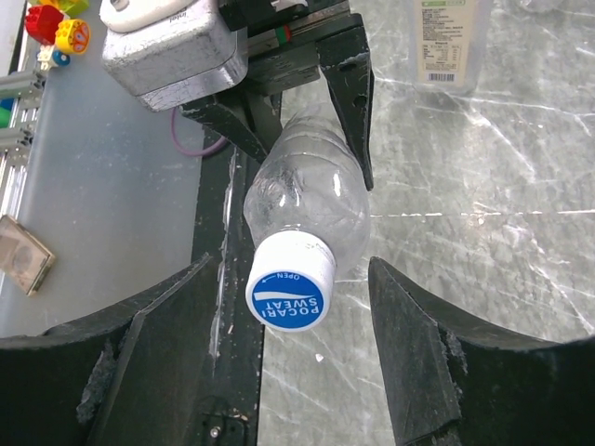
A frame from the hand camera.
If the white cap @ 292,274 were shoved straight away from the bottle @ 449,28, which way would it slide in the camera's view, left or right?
left
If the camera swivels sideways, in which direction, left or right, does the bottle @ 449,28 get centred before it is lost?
right
